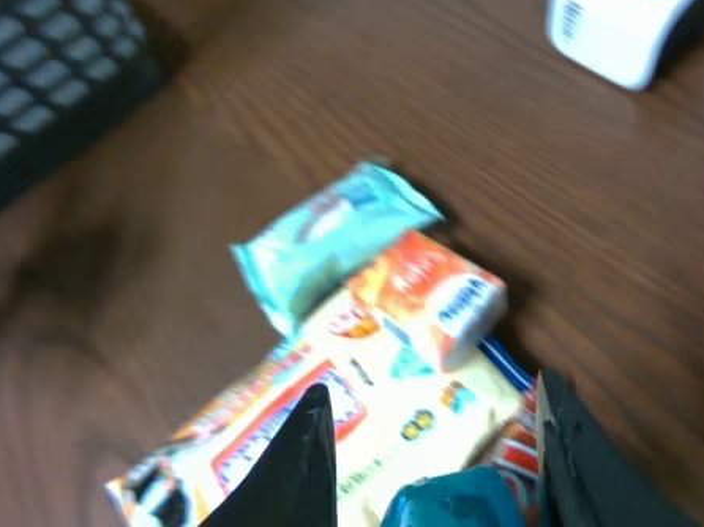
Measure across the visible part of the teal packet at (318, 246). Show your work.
Physical size ~ 12.1 cm
Edge pixels: (256, 296), (405, 179)
Size in pixels = sqrt((405 - 256)**2 + (296 - 179)**2) = 189 px
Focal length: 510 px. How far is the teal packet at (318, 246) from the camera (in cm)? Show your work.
Depth = focal length * physical size / size in pixels = 510 * 12.1 / 189 = 32.7 cm
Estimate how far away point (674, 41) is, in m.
0.370
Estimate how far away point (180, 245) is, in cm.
38.7
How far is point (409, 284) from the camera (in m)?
0.269
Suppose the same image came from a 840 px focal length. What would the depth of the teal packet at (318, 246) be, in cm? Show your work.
Depth = focal length * physical size / size in pixels = 840 * 12.1 / 189 = 53.8 cm
